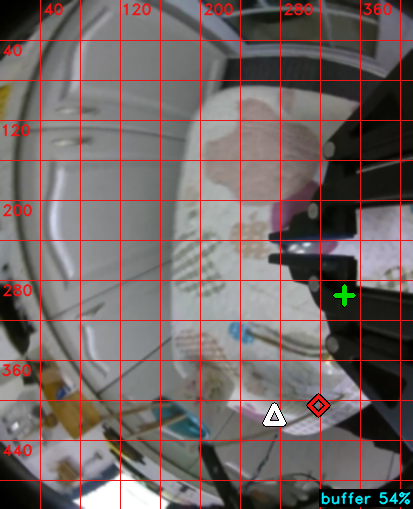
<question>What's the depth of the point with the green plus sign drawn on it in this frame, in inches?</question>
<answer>The camera is 2.4 inches from the point with the green plus sign drawn on it.</answer>
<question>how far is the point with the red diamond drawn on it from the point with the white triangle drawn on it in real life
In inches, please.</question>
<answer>Just about 4.5 inches.</answer>
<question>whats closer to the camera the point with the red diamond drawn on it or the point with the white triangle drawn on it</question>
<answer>Looks like the point with the red diamond drawn on it.</answer>
